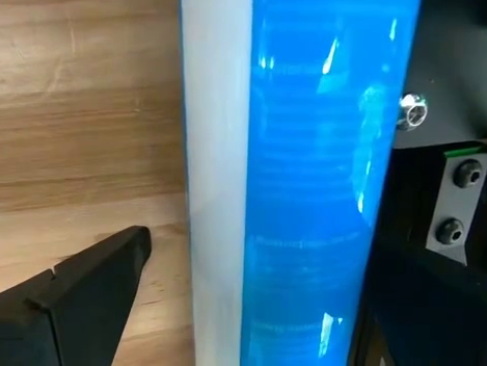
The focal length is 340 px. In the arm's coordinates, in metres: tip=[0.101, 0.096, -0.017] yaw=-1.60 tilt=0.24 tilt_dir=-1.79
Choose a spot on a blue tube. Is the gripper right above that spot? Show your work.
Blue tube: pixel (332, 36)
Where the gripper would land: (252, 237)
Error right in the image ≈ -0.003 m
Error up in the image ≈ 0.061 m
Image right, in the arm's axes = (cos(yaw), sin(yaw)) = (cos(-1.60), sin(-1.60)) = (-0.029, -1.000)
Image up, in the arm's axes = (-sin(yaw), cos(yaw)) = (1.000, -0.029)
Move = error right · image right + error up · image up = -0.003 · (-0.029, -1.000) + 0.061 · (1.000, -0.029) = (0.061, 0.001) m
Target = tip + move = (0.101, 0.096) + (0.061, 0.001) = (0.162, 0.097) m
Length of the move = √(0.061² + 0.001²) = 0.061 m
Lined up (within 0.02 m)? 0.061 ≥ 0.02, so no
